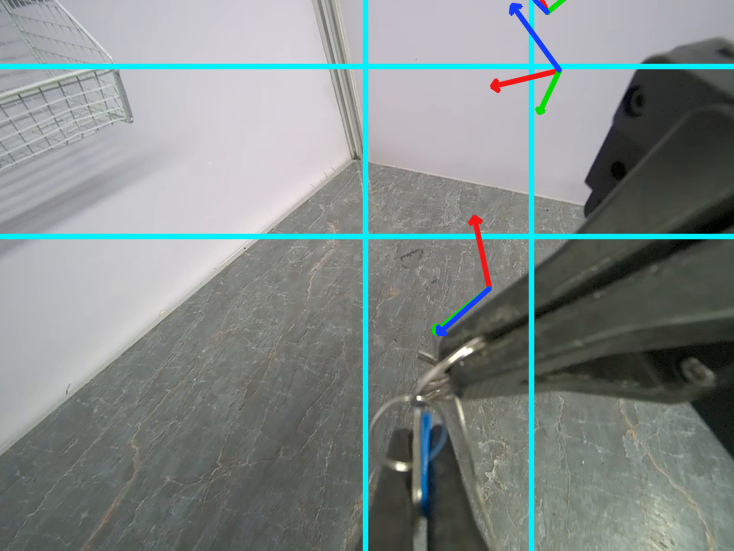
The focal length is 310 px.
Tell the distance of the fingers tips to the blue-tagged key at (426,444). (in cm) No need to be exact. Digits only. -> 2
